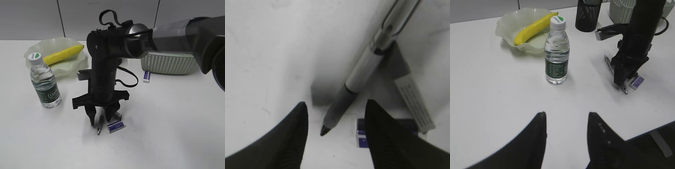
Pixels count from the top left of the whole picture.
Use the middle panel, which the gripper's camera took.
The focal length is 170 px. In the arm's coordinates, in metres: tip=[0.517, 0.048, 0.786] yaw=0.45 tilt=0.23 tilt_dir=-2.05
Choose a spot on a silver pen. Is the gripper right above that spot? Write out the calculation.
Silver pen: pixel (365, 67)
Where the gripper would land: (337, 108)
Error right in the image ≈ 0.017 m
Error up in the image ≈ 0.034 m
Image right, in the arm's axes = (cos(yaw), sin(yaw)) = (cos(0.45), sin(0.45)) = (0.900, 0.435)
Image up, in the arm's axes = (-sin(yaw), cos(yaw)) = (-0.435, 0.900)
Move = error right × image right + error up × image up = 0.017 × (0.900, 0.435) + 0.034 × (-0.435, 0.900) = (0.001, 0.038) m
New position = tip + move = (0.517, 0.048) + (0.001, 0.038) = (0.518, 0.086) m
Distance to move = √(0.001² + 0.038²) = 0.038 m
Lined up (within 0.02 m)? 0.038 ≥ 0.02, so no
